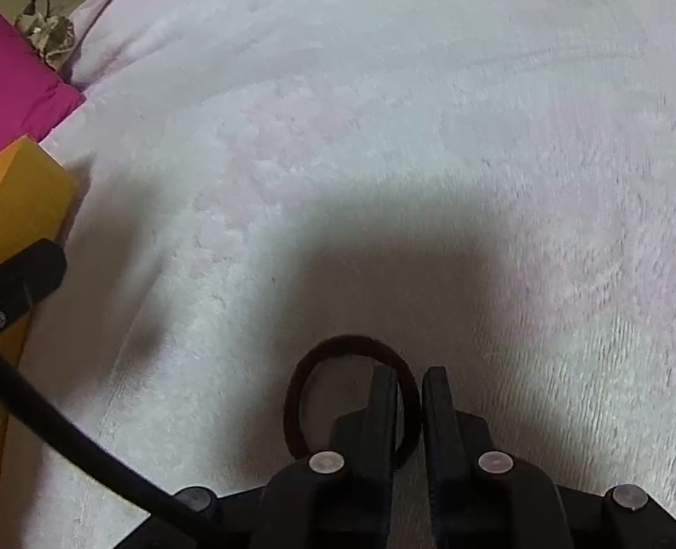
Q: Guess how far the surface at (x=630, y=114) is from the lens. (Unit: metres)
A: About 0.164 metres
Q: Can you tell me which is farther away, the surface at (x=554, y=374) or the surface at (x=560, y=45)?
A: The surface at (x=560, y=45)
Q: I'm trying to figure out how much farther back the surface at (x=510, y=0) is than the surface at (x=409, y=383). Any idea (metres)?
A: About 0.114 metres
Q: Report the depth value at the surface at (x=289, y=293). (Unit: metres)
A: About 0.178 metres
